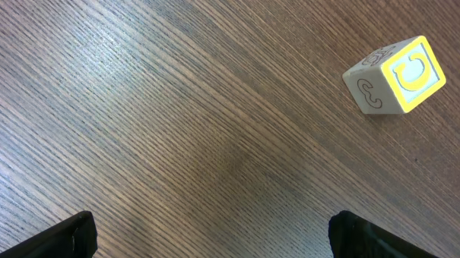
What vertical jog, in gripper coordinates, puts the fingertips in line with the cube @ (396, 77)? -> Go 0.045 m up.
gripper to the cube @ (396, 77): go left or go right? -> Right, judging by the image.
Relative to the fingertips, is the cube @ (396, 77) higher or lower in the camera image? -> In the camera image, the cube @ (396, 77) appears higher than the fingertips.
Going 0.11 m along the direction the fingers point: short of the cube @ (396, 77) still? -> no
